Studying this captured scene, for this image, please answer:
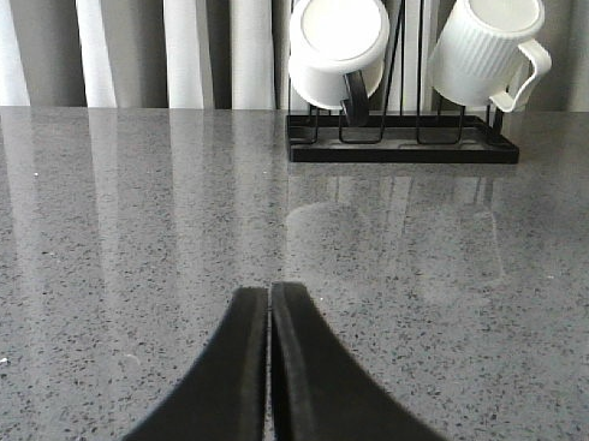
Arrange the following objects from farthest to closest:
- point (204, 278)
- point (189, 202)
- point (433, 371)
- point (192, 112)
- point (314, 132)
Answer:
point (192, 112)
point (314, 132)
point (189, 202)
point (204, 278)
point (433, 371)

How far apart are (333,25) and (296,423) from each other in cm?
46.4

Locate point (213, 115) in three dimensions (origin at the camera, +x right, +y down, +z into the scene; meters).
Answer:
(-0.101, -0.130, 0.729)

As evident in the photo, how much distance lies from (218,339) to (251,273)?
0.29 m

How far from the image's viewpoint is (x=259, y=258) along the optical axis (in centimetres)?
39.7

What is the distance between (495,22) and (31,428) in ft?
1.48

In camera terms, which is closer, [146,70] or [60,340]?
[60,340]

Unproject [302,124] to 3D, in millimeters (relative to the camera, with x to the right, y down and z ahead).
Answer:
(9, -111, 675)

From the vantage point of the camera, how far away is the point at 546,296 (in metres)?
0.36

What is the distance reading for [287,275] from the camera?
14.82 inches

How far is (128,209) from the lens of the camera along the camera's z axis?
18.34 inches

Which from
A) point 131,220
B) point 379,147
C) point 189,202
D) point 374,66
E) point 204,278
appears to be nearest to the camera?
point 204,278

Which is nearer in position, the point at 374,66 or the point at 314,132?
the point at 374,66

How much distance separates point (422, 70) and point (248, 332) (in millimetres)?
675

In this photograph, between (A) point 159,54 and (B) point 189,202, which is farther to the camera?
(A) point 159,54

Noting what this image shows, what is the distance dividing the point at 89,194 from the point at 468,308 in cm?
31.7

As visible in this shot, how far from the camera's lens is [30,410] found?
26.9 cm

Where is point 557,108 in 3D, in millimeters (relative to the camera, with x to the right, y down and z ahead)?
(342, -146, 776)

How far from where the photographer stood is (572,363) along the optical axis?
0.31m

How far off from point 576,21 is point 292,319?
78.4 centimetres

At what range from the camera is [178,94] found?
0.75m

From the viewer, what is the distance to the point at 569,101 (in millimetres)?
770

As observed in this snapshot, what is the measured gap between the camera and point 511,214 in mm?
472
